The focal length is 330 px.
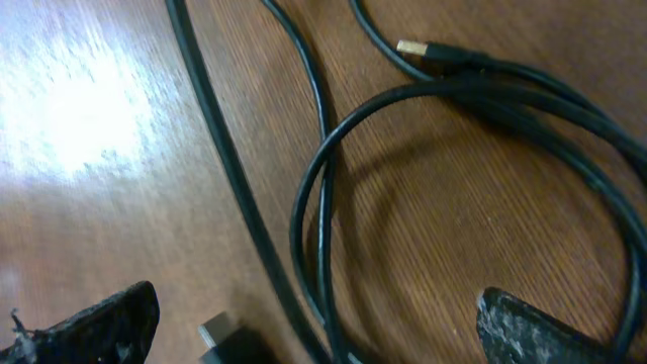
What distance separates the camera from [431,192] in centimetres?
14.3

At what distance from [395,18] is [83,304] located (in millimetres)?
202

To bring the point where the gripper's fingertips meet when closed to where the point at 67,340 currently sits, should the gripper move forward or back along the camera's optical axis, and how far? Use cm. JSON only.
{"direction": "back", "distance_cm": 3.3}

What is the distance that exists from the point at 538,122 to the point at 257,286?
14.2 cm

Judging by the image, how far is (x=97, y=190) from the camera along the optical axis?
0.526 ft

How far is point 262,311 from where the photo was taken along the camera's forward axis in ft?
0.457

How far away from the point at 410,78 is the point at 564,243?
0.097 meters

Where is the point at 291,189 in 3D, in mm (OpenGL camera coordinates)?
(-13, -4, -150)

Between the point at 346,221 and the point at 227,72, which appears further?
the point at 227,72

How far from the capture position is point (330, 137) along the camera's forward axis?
14.3 centimetres

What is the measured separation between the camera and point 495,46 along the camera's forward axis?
0.156 metres

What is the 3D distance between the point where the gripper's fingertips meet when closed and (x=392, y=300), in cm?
5.2

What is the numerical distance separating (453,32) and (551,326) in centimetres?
13.9

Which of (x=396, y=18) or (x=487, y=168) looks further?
(x=396, y=18)

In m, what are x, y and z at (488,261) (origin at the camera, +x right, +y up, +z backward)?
(0.069, -0.033, -0.135)

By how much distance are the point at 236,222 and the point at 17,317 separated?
0.109m

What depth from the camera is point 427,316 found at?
0.434ft

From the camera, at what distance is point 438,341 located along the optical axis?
130 millimetres

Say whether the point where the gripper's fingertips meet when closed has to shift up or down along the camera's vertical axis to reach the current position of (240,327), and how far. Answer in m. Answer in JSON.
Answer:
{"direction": "down", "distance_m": 0.027}

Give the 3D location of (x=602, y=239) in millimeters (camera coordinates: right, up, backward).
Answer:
(114, -23, -132)

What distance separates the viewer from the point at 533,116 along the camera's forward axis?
5.71 inches

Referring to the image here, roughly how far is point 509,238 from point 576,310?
0.036m

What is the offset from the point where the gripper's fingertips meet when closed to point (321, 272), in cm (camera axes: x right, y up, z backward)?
(0.1, -0.3, -4.2)

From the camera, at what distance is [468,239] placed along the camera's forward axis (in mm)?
137
